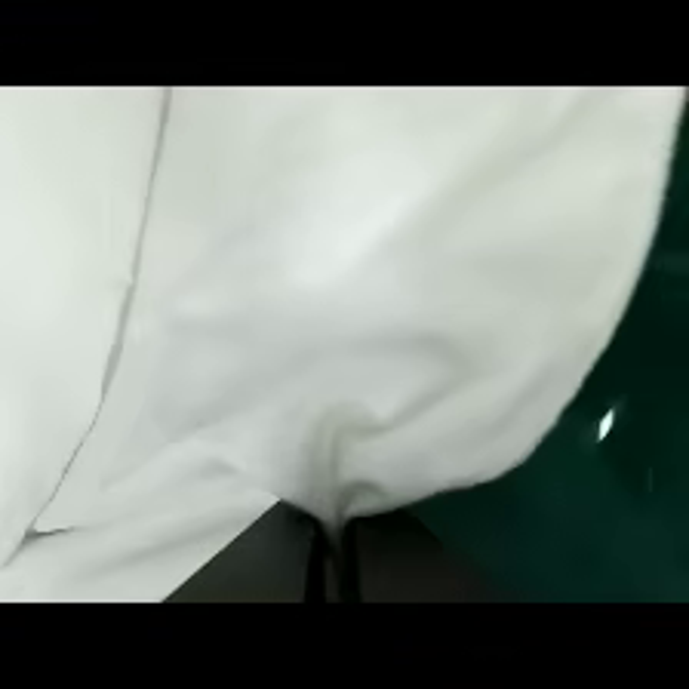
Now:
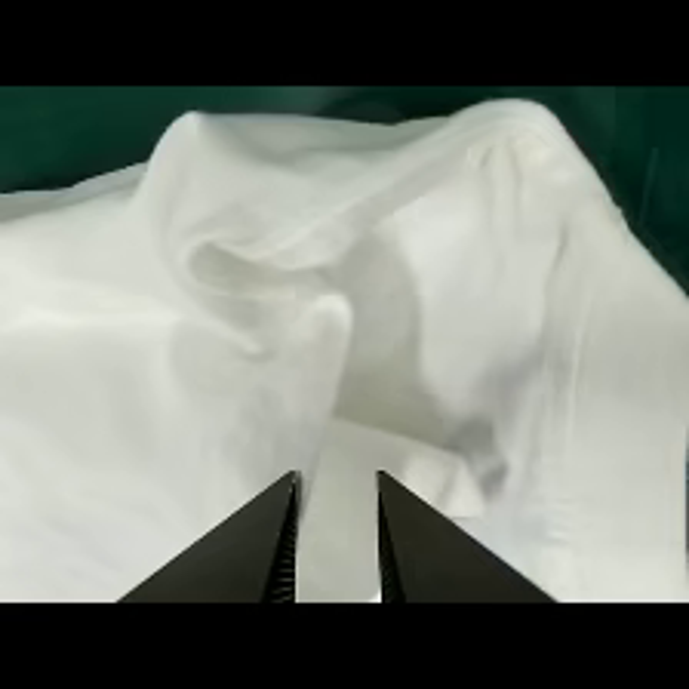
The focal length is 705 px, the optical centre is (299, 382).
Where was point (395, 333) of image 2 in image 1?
out of view
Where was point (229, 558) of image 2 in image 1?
on the gripper
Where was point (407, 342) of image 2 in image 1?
out of view
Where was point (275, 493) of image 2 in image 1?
on the gripper
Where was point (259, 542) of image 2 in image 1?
on the gripper
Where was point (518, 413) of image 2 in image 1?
out of view
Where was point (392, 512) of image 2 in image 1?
on the gripper
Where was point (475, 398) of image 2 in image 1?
out of view
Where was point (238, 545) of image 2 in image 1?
on the gripper
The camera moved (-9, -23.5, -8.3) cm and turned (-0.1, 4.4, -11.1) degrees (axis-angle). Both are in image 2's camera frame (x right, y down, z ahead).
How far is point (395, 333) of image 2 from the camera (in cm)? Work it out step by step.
Same point in image 1: out of view, so can't triangulate
Depth by eye ≈ 19.8 cm
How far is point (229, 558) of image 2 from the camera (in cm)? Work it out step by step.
Same point in image 1: it moves with the camera, so can't triangulate
Depth by eye ≈ 11.8 cm
